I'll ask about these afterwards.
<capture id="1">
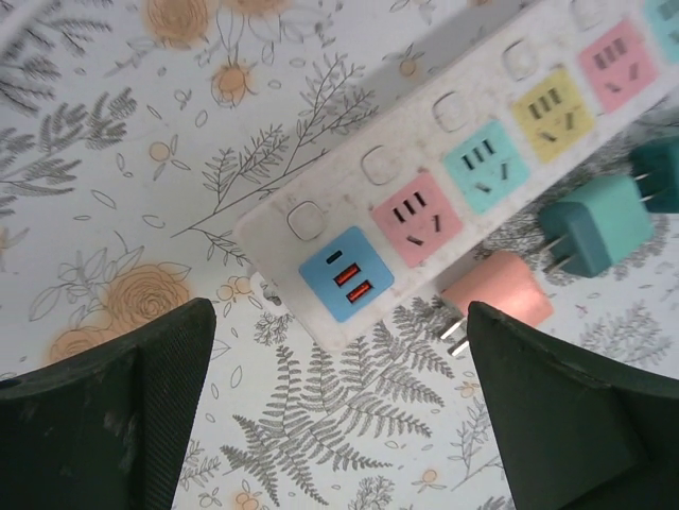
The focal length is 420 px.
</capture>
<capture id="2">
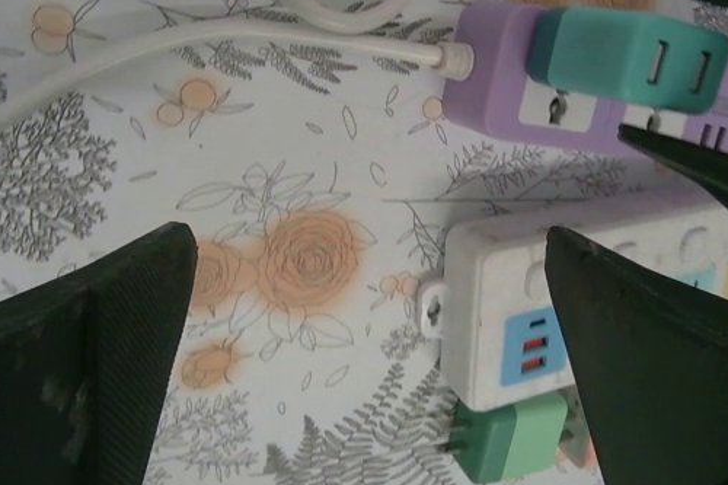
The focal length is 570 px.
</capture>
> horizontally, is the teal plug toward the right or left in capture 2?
Right
